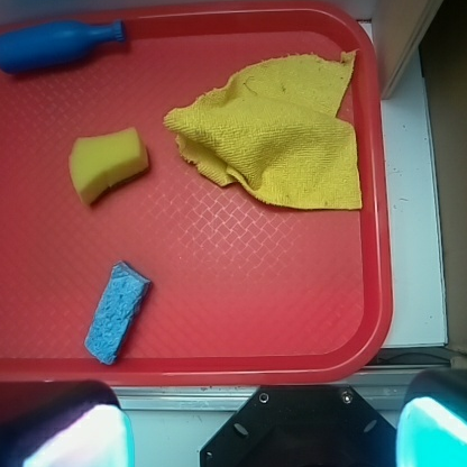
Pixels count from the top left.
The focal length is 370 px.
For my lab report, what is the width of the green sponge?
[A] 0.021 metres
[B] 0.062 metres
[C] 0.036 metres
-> C
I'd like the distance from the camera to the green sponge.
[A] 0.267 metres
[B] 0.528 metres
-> A
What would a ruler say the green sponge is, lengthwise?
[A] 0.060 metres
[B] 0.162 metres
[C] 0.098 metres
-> A
